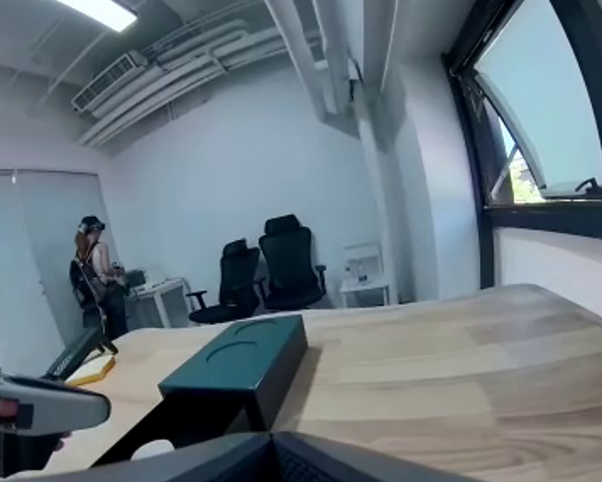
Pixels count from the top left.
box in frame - 1.
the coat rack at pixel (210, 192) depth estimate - Not in this picture.
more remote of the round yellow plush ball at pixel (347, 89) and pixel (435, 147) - Not in the image.
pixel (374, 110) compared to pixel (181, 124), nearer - Pixel (374, 110).
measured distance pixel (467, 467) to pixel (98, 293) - 9 ft.
